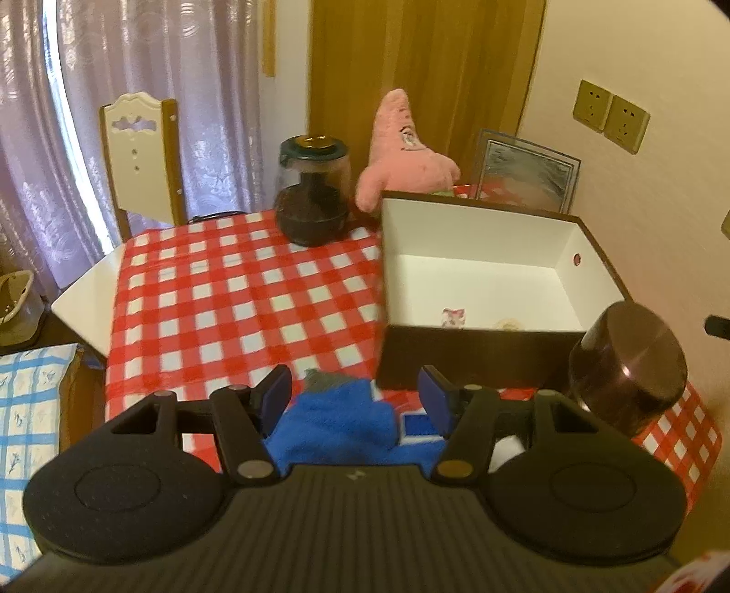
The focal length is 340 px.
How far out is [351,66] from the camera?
1.595 ft

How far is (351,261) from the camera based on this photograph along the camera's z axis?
21.39 inches

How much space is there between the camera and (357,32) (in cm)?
44.2

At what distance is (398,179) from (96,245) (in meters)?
1.481

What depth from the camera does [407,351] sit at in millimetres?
327

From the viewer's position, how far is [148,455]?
56 millimetres

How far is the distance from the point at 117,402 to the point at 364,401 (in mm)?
303

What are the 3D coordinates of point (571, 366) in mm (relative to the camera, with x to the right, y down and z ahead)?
(189, 67, 249)

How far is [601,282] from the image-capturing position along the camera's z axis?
418mm

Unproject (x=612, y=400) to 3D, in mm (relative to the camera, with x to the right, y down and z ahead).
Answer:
(197, 86, 196)

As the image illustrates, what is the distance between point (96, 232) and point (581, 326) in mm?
1769

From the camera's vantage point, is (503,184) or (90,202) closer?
(503,184)

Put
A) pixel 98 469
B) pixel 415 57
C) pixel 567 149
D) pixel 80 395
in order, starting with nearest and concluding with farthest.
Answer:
pixel 98 469 < pixel 415 57 < pixel 567 149 < pixel 80 395

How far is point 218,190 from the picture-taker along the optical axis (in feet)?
4.654

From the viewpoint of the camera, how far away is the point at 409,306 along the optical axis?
0.481 m

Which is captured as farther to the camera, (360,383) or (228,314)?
(228,314)

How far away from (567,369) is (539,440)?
0.802 ft
